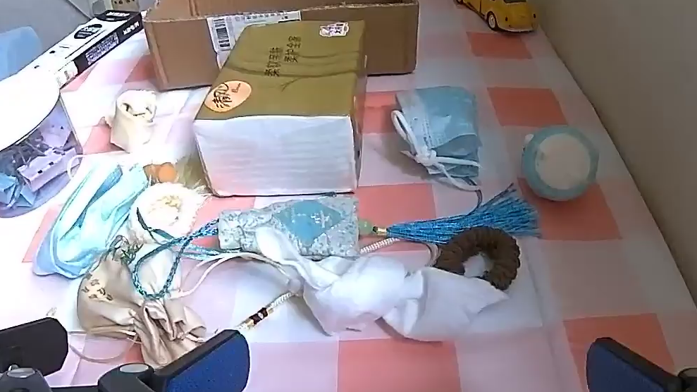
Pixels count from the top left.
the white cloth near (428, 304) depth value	242 mm
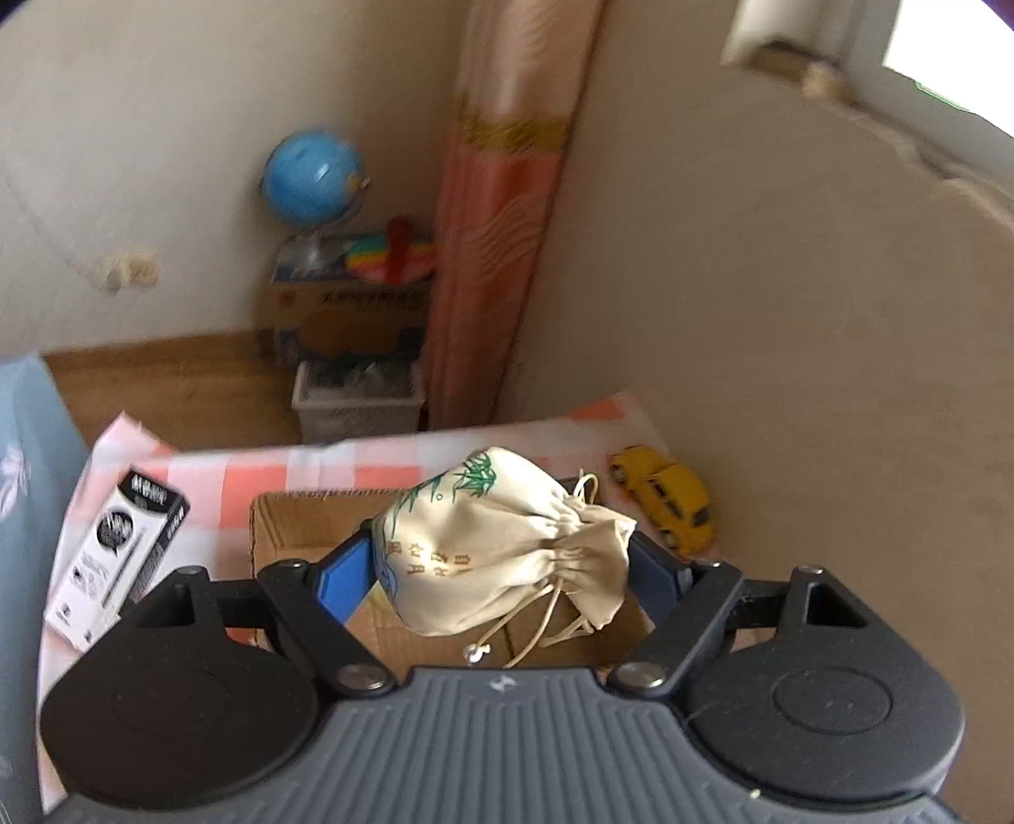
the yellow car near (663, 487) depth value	376 mm
